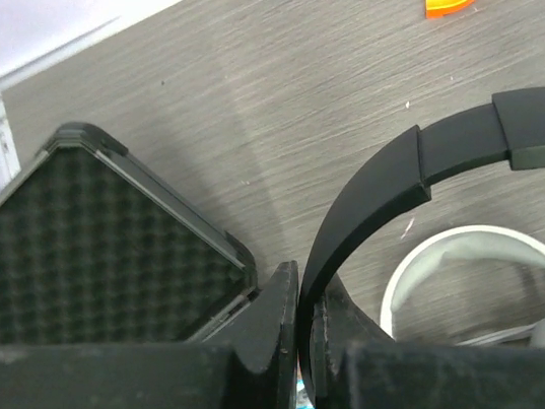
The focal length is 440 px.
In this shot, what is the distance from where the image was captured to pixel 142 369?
0.033 metres

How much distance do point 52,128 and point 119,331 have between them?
281mm

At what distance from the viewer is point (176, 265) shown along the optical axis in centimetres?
41.6

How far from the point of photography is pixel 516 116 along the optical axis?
0.078 metres

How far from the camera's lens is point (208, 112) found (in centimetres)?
50.3

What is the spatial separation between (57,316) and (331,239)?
0.401 m

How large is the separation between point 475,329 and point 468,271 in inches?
2.21

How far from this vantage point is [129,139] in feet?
1.751

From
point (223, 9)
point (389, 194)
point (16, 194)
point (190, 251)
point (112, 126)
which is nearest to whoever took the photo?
point (389, 194)

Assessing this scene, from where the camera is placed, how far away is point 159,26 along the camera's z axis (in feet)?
1.733

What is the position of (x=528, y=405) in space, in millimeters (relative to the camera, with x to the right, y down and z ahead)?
(18, 14, 29)

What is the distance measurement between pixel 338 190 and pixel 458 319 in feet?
0.571

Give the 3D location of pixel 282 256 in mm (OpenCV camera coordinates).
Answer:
(12, 55, 467)

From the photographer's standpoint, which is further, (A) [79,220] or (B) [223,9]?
(B) [223,9]

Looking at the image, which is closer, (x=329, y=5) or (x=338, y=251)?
(x=338, y=251)

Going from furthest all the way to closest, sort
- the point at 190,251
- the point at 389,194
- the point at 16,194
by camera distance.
1. the point at 190,251
2. the point at 16,194
3. the point at 389,194

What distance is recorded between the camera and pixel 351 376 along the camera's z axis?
0.032 m

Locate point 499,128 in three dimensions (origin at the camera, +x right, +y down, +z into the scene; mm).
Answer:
(42, -14, 78)

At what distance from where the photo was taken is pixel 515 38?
0.405 meters

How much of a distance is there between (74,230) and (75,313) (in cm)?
9.1

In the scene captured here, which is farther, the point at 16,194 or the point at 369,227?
the point at 16,194

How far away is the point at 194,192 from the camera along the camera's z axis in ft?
1.649

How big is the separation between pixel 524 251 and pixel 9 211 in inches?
16.64
